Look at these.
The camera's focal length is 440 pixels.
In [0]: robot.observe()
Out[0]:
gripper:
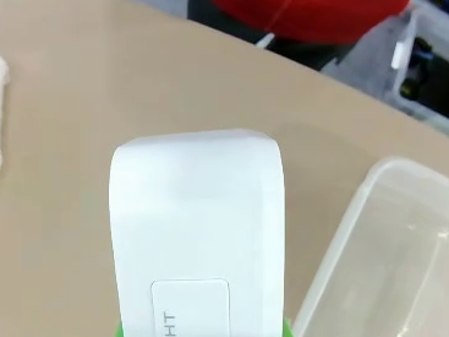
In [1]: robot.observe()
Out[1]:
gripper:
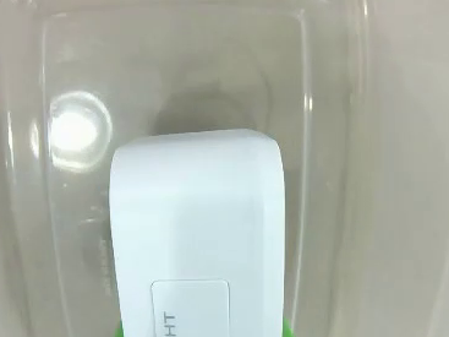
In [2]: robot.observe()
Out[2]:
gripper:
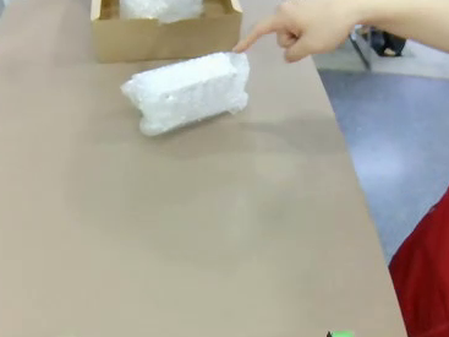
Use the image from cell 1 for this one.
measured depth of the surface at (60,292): 0.208 metres
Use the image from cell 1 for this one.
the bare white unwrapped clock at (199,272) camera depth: 0.108 metres
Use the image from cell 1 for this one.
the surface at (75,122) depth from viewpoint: 0.189 metres
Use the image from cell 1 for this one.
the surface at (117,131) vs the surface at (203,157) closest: The surface at (203,157)
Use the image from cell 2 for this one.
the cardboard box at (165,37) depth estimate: 0.710 metres
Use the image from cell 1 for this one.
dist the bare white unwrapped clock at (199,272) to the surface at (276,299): 0.022 metres
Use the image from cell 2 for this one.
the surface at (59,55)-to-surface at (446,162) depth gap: 1.210 metres
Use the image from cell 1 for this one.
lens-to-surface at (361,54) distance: 0.191 metres
